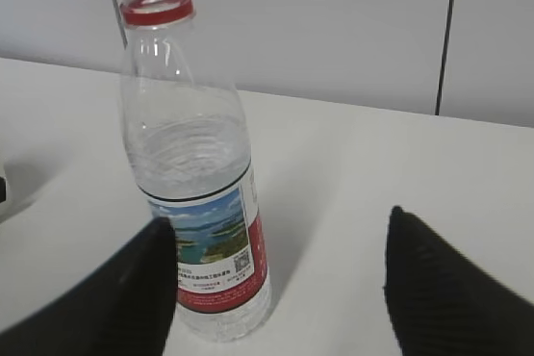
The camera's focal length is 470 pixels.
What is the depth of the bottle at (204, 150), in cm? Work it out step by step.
Physical size ≈ 5.8 cm
Opposite edges: (131, 166), (249, 142)
Size in pixels = √((249 - 131)² + (166 - 142)²) = 120 px
Distance = focal length · physical size / size in pixels = 470 · 5.8 / 120 = 22.7 cm
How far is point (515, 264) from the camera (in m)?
0.329
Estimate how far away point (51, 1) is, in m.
0.624
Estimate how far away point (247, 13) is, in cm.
52.0
